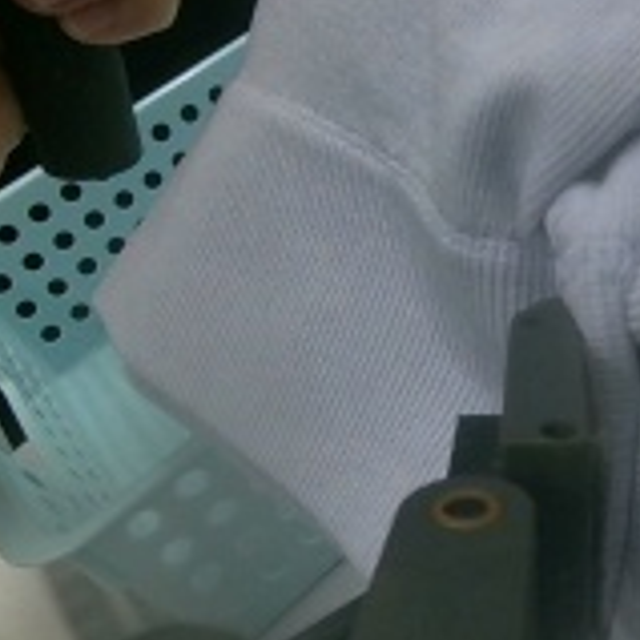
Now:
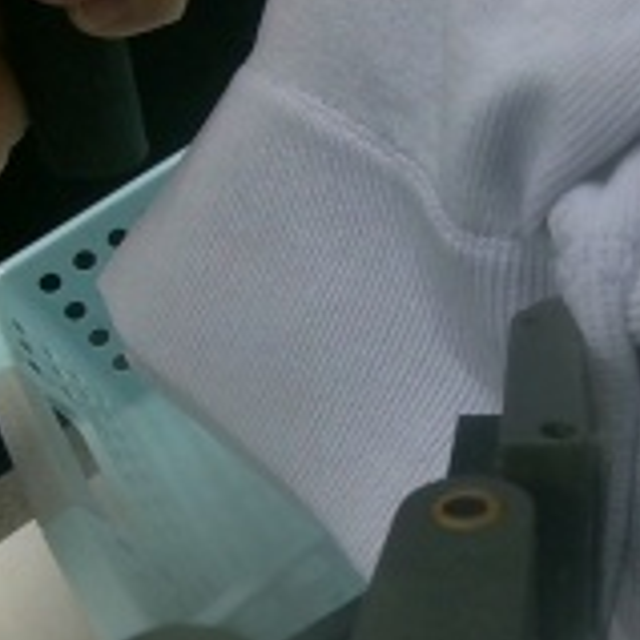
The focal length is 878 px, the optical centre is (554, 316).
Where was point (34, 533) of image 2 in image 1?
out of view
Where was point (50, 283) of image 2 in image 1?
out of view
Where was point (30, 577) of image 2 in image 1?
out of view
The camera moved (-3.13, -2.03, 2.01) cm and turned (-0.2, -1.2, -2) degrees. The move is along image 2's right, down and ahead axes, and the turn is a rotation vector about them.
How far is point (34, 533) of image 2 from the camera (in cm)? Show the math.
Same point in image 1: out of view, so can't triangulate
Depth by eye ≈ 35.4 cm
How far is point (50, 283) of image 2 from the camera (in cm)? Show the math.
Same point in image 1: out of view, so can't triangulate
Depth by eye ≈ 32.8 cm
